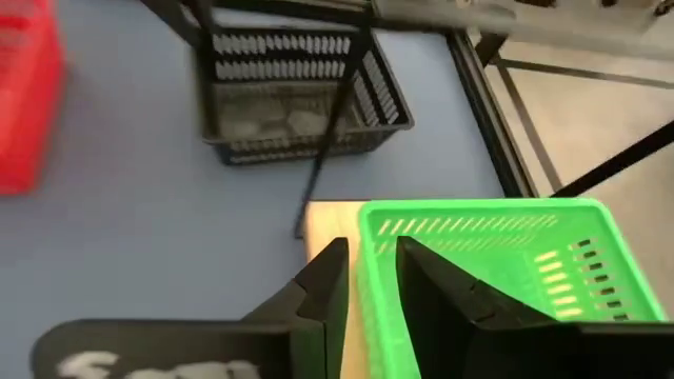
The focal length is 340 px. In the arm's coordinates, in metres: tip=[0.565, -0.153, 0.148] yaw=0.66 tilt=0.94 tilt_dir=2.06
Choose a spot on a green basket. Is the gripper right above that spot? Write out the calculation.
Green basket: pixel (541, 246)
Spot straight below the gripper: (308, 327)
Offset right in the image ≈ 0.139 m
Offset up in the image ≈ 0.044 m
Image right, in the arm's axes = (cos(yaw), sin(yaw)) = (cos(0.66), sin(0.66)) = (0.790, 0.613)
Image up, in the arm's axes = (-sin(yaw), cos(yaw)) = (-0.613, 0.790)
Move = offset right × image right + offset up × image up = 0.139 × (0.790, 0.613) + 0.044 × (-0.613, 0.790) = (0.083, 0.120) m
Goal = tip + move = (0.565, -0.153) + (0.083, 0.120) = (0.648, -0.033) m
Distance to move = √(0.083² + 0.120²) = 0.146 m
Lined up (within 0.02 m)? 0.146 ≥ 0.02, so no
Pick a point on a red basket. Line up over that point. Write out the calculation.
Red basket: pixel (32, 62)
Spot straight below the gripper: (308, 327)
Offset right in the image ≈ -0.192 m
Offset up in the image ≈ 0.139 m
Image right, in the arm's axes = (cos(yaw), sin(yaw)) = (cos(0.66), sin(0.66)) = (0.790, 0.613)
Image up, in the arm's axes = (-sin(yaw), cos(yaw)) = (-0.613, 0.790)
Move = offset right × image right + offset up × image up = -0.192 × (0.790, 0.613) + 0.139 × (-0.613, 0.790) = (-0.237, -0.008) m
Goal = tip + move = (0.565, -0.153) + (-0.237, -0.008) = (0.328, -0.161) m
Distance to move = √((-0.237)² + (-0.008)²) = 0.237 m
Already lined up (within 0.02 m)? 0.237 ≥ 0.02, so no
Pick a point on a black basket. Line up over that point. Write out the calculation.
Black basket: pixel (270, 70)
Spot straight below the gripper: (308, 327)
Offset right in the image ≈ -0.050 m
Offset up in the image ≈ 0.203 m
Image right, in the arm's axes = (cos(yaw), sin(yaw)) = (cos(0.66), sin(0.66)) = (0.790, 0.613)
Image up, in the arm's axes = (-sin(yaw), cos(yaw)) = (-0.613, 0.790)
Move = offset right × image right + offset up × image up = -0.050 × (0.790, 0.613) + 0.203 × (-0.613, 0.790) = (-0.164, 0.130) m
Goal = tip + move = (0.565, -0.153) + (-0.164, 0.130) = (0.401, -0.023) m
Distance to move = √((-0.164)² + 0.130²) = 0.209 m
Already lined up (within 0.02 m)? 0.209 ≥ 0.02, so no
